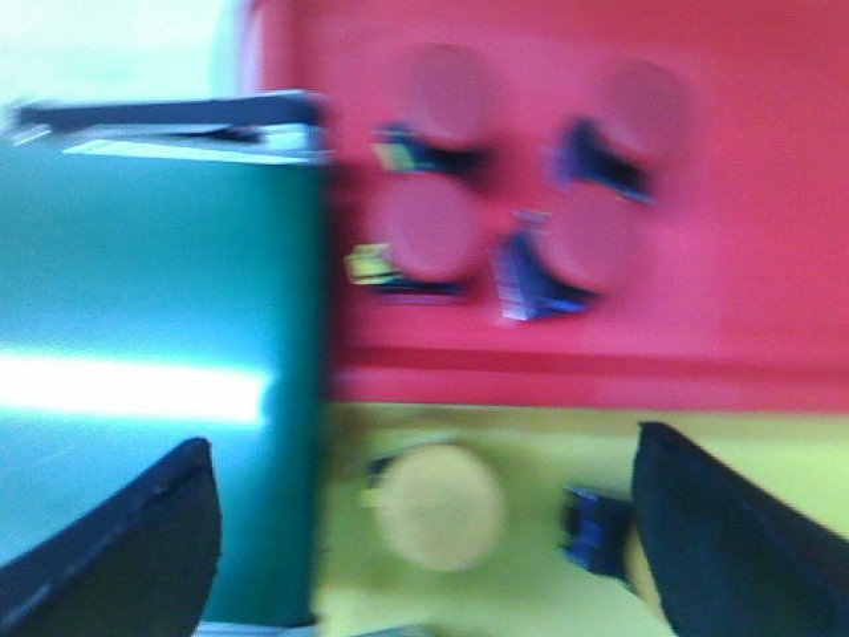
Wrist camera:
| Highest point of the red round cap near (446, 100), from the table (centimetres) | 7.8 |
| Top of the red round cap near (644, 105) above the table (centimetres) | 7.8 |
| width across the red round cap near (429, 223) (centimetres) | 3.5 |
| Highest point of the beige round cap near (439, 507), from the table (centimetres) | 7.8 |
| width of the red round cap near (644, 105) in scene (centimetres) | 3.3 |
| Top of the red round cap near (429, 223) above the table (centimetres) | 8.0 |
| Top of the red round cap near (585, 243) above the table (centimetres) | 8.0 |
